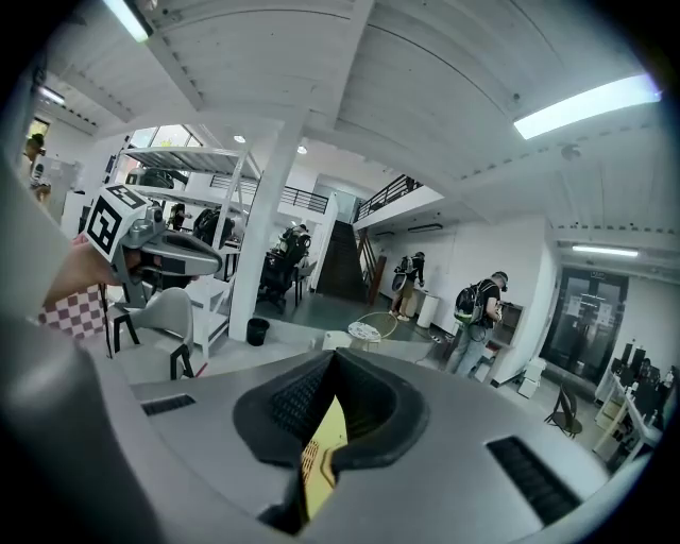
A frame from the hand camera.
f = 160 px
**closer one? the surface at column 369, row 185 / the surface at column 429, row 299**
The surface at column 429, row 299.

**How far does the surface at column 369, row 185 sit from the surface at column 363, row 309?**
~5.57 m.

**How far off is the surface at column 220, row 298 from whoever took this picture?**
~1.41 m.

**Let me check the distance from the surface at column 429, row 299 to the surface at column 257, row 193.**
~3.49 m.

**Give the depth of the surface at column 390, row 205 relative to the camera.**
~4.05 m.

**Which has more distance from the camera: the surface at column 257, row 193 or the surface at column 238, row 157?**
The surface at column 257, row 193.

